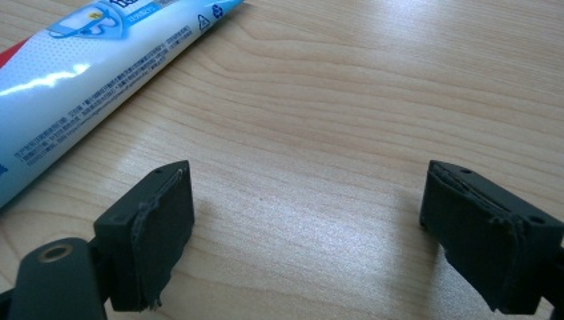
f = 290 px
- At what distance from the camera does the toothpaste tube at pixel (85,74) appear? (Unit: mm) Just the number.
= 107
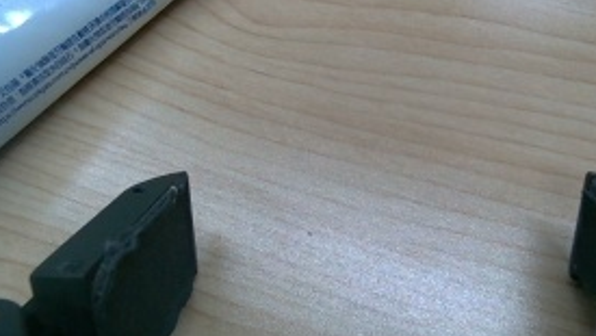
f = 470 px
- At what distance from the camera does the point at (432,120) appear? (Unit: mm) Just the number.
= 119
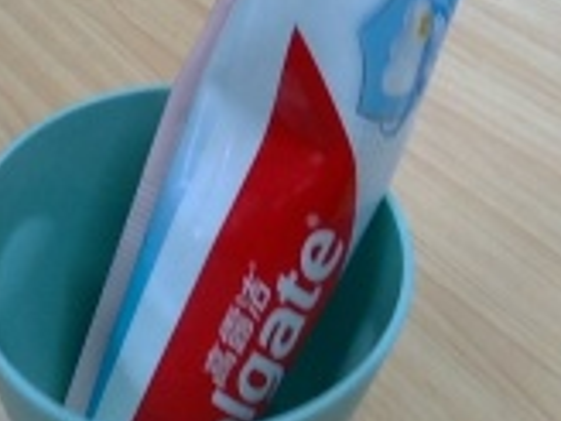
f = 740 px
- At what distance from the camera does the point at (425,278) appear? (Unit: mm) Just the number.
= 267
